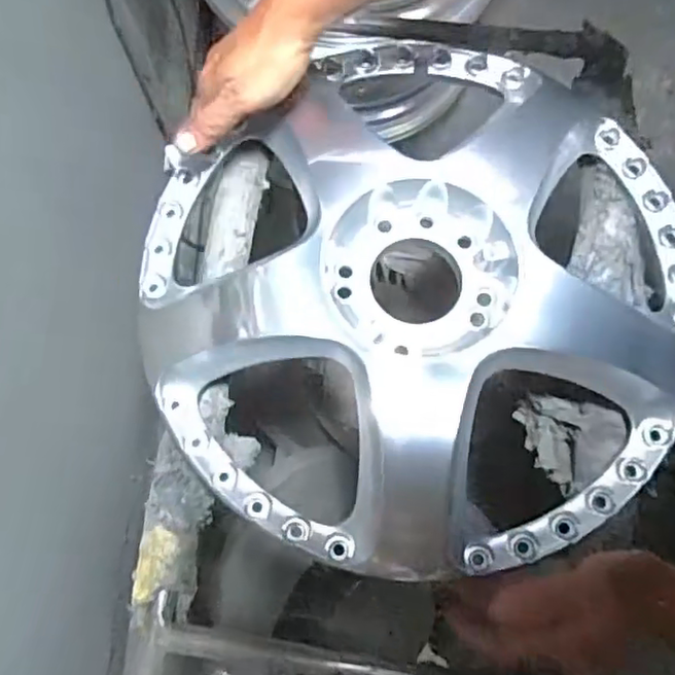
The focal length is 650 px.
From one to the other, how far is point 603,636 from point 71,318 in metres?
0.728

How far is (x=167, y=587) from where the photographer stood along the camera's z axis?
0.479 meters

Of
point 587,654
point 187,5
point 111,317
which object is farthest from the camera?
point 187,5

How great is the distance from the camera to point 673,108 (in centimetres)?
134.1

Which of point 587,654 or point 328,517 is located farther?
point 328,517

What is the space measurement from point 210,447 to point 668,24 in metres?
1.313

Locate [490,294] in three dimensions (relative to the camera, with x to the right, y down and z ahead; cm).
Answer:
(12.1, -3.4, 51.9)

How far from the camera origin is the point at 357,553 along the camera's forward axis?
46.2 centimetres

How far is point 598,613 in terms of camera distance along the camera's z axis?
15.67 inches

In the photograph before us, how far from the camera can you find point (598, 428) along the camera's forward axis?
0.509m

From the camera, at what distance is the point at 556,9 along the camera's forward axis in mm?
1294

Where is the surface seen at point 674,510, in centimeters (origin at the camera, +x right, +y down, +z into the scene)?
(38.5, 19.8, 76.4)

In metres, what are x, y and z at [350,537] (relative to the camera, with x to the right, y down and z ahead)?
(0.009, 0.142, 0.469)

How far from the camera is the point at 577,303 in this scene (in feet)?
1.530

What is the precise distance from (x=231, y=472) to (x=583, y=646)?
0.254 m

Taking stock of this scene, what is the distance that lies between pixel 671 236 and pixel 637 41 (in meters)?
0.999

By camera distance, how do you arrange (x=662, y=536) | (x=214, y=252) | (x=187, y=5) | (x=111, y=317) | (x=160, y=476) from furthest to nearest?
(x=187, y=5)
(x=111, y=317)
(x=662, y=536)
(x=214, y=252)
(x=160, y=476)

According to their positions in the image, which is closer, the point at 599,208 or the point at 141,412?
the point at 599,208

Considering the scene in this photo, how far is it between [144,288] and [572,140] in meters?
0.374

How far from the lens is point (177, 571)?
483mm

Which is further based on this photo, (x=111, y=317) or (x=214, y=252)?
(x=111, y=317)

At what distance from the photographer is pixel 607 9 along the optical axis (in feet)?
4.207

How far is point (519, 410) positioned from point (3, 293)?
64.5 centimetres
